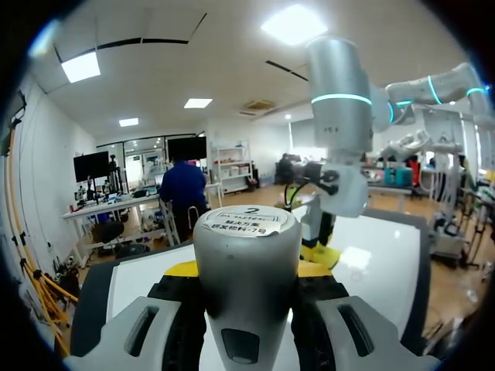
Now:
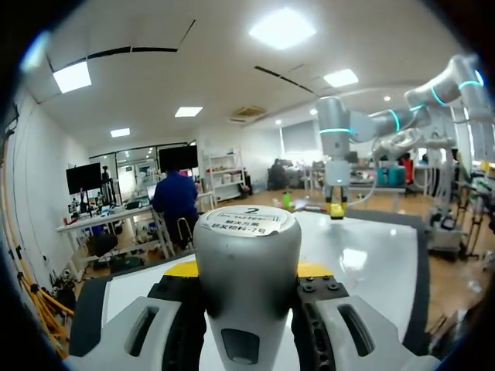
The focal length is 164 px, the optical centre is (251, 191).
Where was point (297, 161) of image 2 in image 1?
[305, 157]
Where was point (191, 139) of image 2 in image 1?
[200, 130]
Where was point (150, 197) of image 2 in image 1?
[158, 186]
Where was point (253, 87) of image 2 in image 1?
[264, 81]
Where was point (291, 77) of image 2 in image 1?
[302, 73]
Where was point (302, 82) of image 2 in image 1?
[312, 78]
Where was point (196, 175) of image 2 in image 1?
[204, 166]
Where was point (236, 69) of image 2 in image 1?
[247, 62]
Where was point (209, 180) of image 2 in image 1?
[216, 172]
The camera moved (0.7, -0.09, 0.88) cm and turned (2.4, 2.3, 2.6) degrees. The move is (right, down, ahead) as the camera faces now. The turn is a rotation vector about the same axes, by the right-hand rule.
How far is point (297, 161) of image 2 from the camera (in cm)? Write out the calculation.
Match in image 1: (305, 157)
Lens distortion: small
Corrected for the turn = (305, 157) rotated by (-2.4, -2.3, -2.6) degrees = (296, 162)
Shift in x = 296 − 297 = -1 px, too small to triangulate
Depth ≈ 554.7 cm
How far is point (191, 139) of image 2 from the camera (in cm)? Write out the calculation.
Match in image 1: (200, 130)
Lens distortion: too large to triangulate
Depth ≈ 524.5 cm
